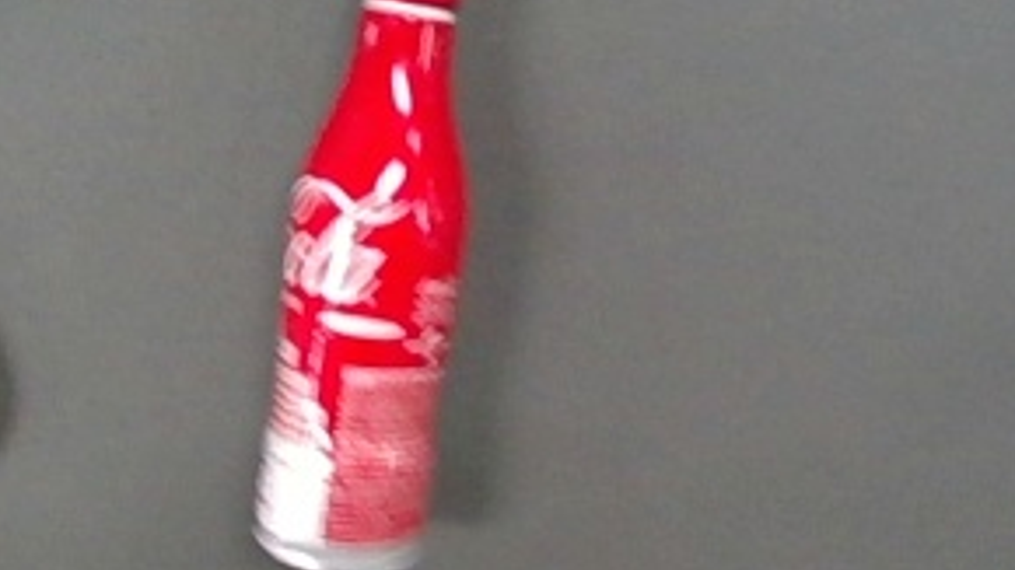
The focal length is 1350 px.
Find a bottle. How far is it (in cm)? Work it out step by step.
Pixel: (376, 218)
Edge pixels: (289, 246), (459, 267)
Span in the image = √((459 − 289)² + (267 − 246)²) = 171 px
Physical span ≈ 4.9 cm
Distance = focal length × physical span ÷ span in the image = 1350 × 4.9 ÷ 171 = 38.7 cm
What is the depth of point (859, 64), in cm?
41.7
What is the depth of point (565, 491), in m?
0.448
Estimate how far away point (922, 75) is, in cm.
41.8
